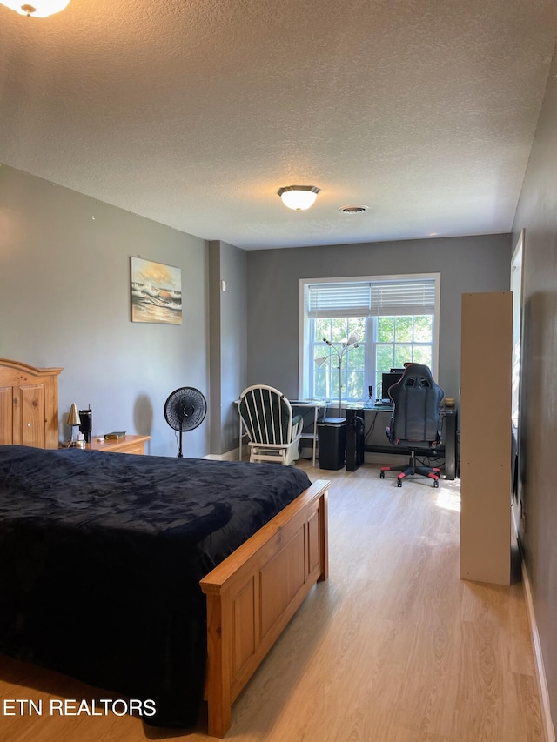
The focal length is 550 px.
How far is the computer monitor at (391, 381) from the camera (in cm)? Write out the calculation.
Opposite edges: (389, 372), (389, 400)
Actual size ~ 30.3 cm
Apparent size = 400 - 372 = 28 px
Distance from the camera = focal length * actual size / apparent size = 550 * 30.3 / 28 = 595.2 cm
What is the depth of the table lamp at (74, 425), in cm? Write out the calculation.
Opposite edges: (74, 403), (75, 447)
Actual size ~ 31.6 cm
Apparent size = sqrt((75 - 74)**2 + (447 - 403)**2) = 44 px
Distance from the camera = focal length * actual size / apparent size = 550 * 31.6 / 44 = 395.0 cm
